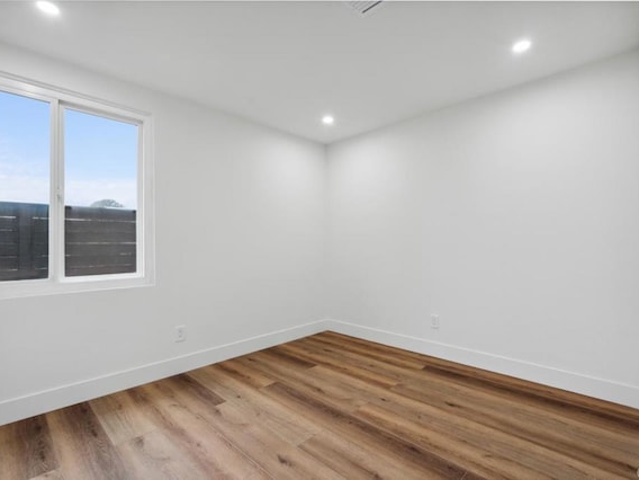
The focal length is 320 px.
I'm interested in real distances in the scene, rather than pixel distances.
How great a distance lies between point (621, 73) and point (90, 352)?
4571 mm

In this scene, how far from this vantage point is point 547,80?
2.63 metres

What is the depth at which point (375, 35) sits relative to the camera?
7.15 feet

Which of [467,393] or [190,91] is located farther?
[190,91]

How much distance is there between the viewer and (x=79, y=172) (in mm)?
2710

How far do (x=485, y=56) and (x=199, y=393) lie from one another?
347 centimetres

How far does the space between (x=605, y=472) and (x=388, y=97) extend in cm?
309

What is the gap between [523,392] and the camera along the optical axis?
2.50 meters

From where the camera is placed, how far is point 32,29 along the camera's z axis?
2.18 meters

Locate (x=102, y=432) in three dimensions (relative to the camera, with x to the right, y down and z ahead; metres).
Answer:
(-1.40, 1.24, 2.14)

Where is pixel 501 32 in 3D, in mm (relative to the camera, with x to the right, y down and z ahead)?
(1219, -1390, 2105)

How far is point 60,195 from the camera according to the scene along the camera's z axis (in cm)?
258

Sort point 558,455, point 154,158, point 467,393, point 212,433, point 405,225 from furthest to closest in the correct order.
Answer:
point 405,225, point 154,158, point 467,393, point 212,433, point 558,455

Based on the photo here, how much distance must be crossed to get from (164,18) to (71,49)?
0.88 metres

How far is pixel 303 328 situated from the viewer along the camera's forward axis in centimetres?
420

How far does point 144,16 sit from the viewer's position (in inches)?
80.6

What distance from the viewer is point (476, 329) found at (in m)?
3.05

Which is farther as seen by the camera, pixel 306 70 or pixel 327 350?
pixel 327 350

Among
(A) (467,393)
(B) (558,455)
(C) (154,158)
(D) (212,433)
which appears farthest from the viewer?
(C) (154,158)

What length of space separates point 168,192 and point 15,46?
4.50 feet

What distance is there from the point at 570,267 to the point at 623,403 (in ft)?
3.35

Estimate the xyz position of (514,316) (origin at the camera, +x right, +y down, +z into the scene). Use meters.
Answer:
(1.74, 0.68, 2.80)

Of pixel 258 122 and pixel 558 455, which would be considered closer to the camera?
pixel 558 455
